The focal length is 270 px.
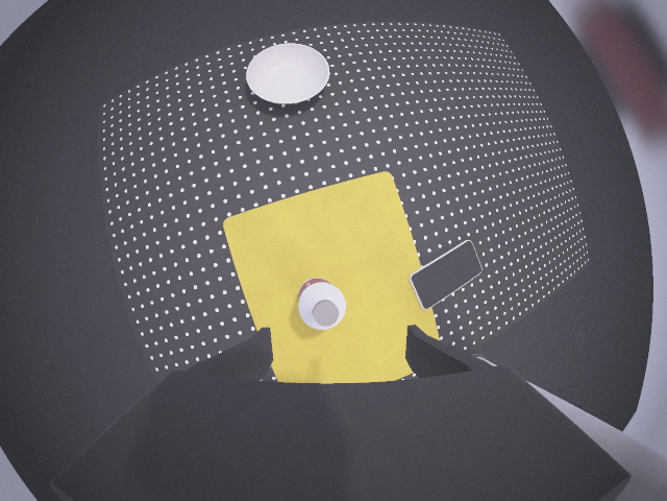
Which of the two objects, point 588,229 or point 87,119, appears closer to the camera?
point 87,119

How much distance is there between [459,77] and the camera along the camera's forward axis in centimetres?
51.9

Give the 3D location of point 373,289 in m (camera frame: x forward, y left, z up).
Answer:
(0.472, -0.072, -0.070)

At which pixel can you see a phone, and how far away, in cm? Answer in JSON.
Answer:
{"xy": [445, 275], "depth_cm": 48.3}

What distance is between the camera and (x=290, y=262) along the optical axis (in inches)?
17.86

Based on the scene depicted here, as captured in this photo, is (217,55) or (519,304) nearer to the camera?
(217,55)

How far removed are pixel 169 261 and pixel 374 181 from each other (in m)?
0.406

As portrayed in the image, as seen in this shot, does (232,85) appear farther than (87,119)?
No

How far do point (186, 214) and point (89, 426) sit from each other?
1926 mm

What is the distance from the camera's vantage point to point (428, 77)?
19.94 inches

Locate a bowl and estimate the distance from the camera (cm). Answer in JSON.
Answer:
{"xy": [288, 73], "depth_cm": 45.9}

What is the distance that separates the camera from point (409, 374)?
0.477 meters

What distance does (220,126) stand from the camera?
1.453 ft

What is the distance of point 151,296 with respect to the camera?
417 millimetres

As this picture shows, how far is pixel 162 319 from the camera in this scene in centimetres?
41.9

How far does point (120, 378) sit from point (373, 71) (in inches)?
69.89

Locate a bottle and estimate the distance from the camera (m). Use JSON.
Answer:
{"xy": [323, 308], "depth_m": 0.305}

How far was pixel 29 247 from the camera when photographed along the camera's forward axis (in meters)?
0.948

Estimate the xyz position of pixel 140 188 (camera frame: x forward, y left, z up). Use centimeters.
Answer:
(41.8, 37.7, 12.1)

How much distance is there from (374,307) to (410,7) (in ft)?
7.037
